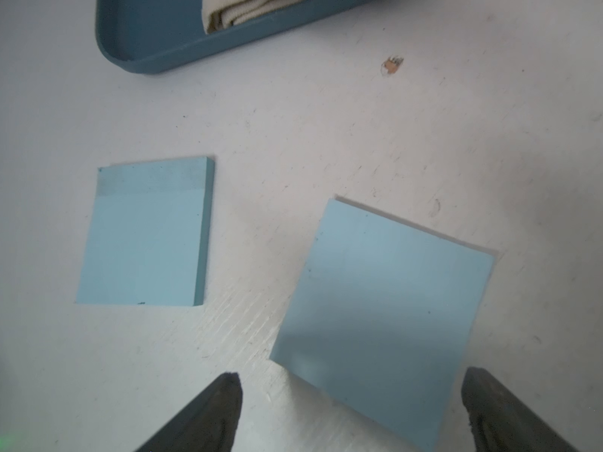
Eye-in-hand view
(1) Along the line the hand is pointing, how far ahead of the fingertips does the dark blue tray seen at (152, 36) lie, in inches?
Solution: 5.9 in
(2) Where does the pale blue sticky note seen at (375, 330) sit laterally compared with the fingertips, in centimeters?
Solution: Right by 1.8 cm
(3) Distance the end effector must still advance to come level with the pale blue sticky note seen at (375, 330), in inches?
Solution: 0.9 in
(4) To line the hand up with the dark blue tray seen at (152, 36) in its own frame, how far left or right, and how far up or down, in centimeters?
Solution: Left by 12.9 cm, then up by 12.6 cm
